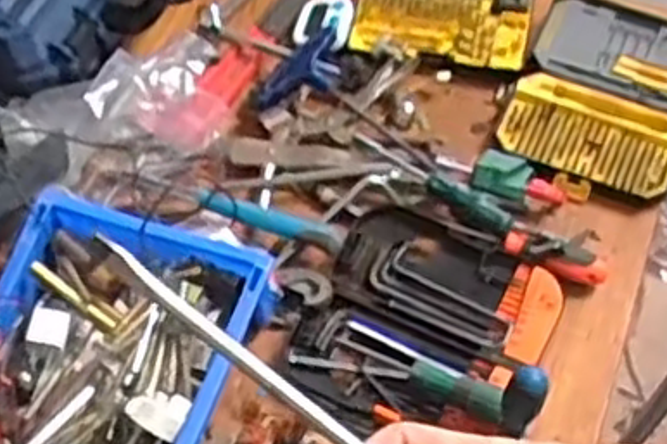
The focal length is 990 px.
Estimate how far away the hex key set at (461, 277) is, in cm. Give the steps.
Edges: (342, 244), (551, 337)
Real size ≈ 21.7 cm
Apparent size = √((551 − 342)² + (337 − 244)²) = 229 px
Distance = focal length × real size ÷ apparent size = 990 × 21.7 ÷ 229 = 93.8 cm
